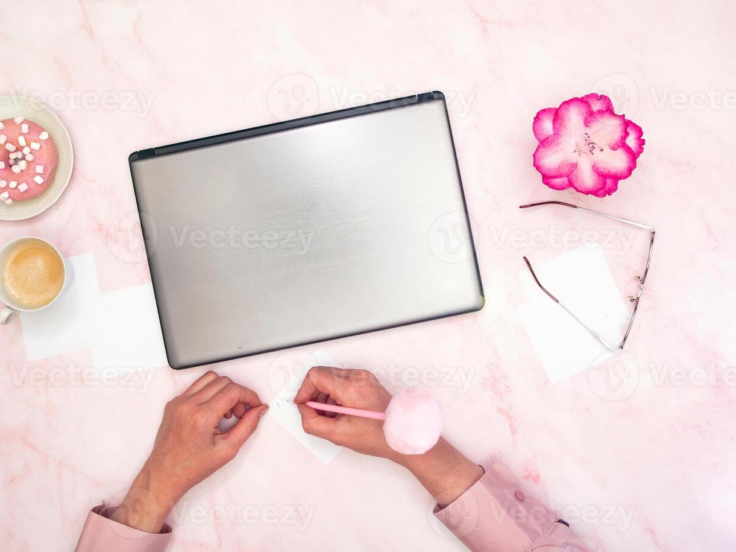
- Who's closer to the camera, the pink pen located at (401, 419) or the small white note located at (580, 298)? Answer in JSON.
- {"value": "pink pen"}
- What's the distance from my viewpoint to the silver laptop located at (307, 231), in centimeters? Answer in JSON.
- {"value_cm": 73.9}
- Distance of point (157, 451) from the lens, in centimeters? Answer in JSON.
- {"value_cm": 75.8}
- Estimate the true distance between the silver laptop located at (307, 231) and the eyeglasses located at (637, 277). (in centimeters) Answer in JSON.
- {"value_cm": 40.8}
